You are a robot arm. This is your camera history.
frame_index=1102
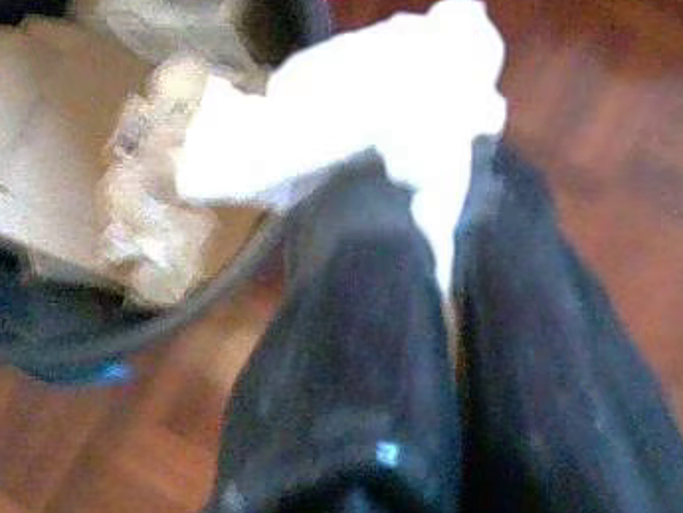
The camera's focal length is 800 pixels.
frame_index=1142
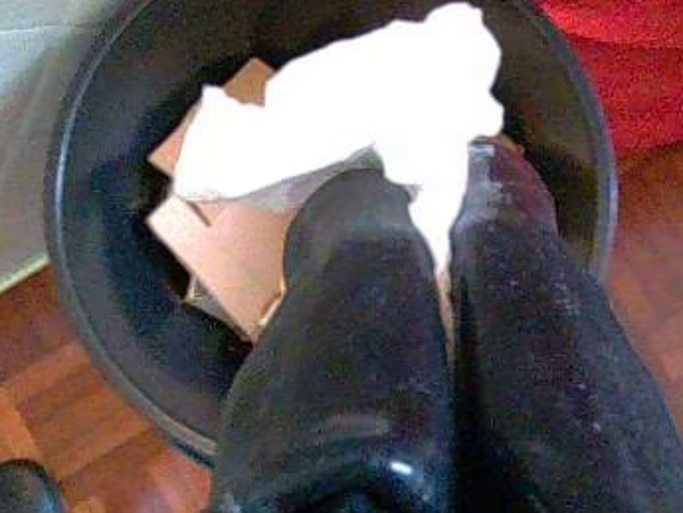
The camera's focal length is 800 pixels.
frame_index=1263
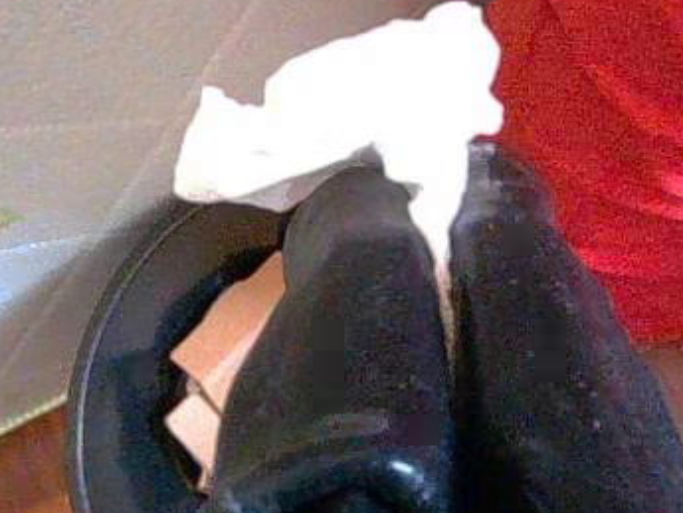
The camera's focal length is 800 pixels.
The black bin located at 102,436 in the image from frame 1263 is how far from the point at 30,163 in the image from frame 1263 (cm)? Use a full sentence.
distance from the point at 30,163 in the image from frame 1263 to the black bin located at 102,436 in the image from frame 1263 is roughly 16.7 centimetres
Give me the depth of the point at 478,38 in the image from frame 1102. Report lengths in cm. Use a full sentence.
The estimated depth of the point at 478,38 in the image from frame 1102 from the camera is 9.7 centimetres.
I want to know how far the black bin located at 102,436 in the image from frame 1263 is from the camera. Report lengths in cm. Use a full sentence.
The black bin located at 102,436 in the image from frame 1263 is at a depth of 44.1 centimetres.
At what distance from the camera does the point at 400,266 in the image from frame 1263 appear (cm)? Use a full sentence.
The distance between the lens and the point at 400,266 in the image from frame 1263 is 6.6 centimetres.
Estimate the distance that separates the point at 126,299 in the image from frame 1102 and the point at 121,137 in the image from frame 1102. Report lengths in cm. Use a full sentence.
The estimated distance from the point at 121,137 in the image from frame 1102 to the point at 126,299 in the image from frame 1102 is 11.4 centimetres.
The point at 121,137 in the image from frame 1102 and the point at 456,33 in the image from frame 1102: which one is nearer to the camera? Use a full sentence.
Comparing the point at 121,137 in the image from frame 1102 with the point at 456,33 in the image from frame 1102, the nearer to the camera is the point at 456,33 in the image from frame 1102.
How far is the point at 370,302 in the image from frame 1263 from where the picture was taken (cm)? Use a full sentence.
The depth of the point at 370,302 in the image from frame 1263 is 6.2 centimetres.
